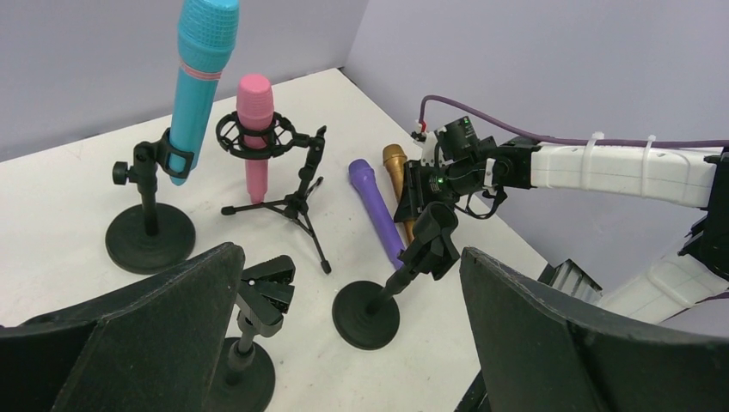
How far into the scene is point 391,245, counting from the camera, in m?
0.664
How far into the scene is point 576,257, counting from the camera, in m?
0.826
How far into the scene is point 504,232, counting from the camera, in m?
0.825
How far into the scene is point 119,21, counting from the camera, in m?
0.513
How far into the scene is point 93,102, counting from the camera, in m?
0.579
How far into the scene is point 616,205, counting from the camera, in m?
0.725
